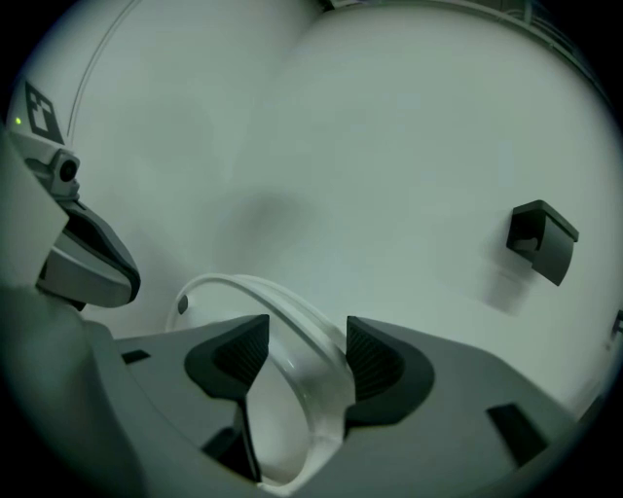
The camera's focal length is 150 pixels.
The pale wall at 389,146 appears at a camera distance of 12.3 inches.
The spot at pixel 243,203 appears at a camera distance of 15.1 inches.
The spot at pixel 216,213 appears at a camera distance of 15.7 inches.
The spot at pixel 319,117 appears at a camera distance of 14.2 inches.
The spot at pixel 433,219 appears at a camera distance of 11.0 inches.
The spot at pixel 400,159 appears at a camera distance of 12.0 inches.
